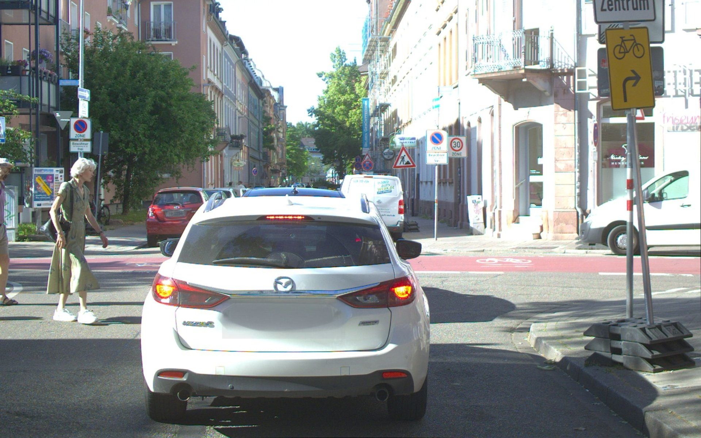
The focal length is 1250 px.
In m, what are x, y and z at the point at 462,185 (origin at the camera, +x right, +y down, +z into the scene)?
(4.19, -1.04, 45.64)

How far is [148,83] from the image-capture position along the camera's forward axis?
45991 millimetres

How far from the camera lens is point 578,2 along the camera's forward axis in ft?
102

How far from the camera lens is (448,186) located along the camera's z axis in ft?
168

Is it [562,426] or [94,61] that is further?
[94,61]

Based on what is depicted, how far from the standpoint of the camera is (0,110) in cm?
3342

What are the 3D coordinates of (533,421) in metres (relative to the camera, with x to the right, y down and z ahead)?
(1.24, 1.37, 8.36)

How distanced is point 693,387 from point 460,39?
38772 millimetres

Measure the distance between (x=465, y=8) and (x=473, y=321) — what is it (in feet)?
105

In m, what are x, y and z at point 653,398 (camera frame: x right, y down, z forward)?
(2.09, 1.25, 8.58)

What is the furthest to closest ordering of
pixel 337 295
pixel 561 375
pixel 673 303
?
pixel 673 303
pixel 561 375
pixel 337 295

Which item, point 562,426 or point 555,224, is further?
point 555,224

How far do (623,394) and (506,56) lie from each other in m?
24.7

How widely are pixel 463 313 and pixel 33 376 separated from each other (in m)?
6.07

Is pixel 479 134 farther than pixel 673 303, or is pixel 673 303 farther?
pixel 479 134

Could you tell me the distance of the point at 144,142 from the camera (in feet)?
144

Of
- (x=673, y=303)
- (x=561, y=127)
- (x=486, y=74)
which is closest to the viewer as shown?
(x=673, y=303)

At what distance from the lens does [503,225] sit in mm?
35316

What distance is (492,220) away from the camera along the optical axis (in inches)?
1418

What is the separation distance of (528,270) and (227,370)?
14334 millimetres

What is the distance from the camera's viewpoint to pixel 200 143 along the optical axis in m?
46.9

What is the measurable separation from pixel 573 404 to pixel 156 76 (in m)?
40.2

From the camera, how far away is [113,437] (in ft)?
25.6
